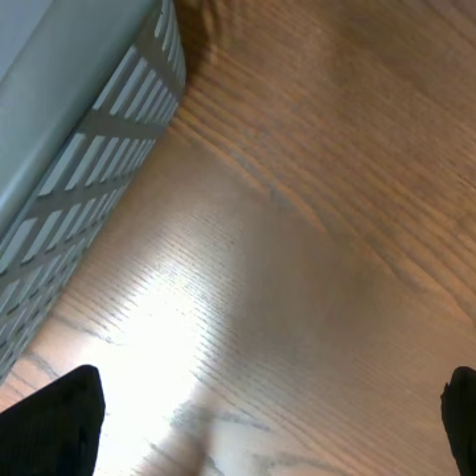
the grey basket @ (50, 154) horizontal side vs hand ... Left
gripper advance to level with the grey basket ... 42 mm
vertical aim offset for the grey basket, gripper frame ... Up 42 mm
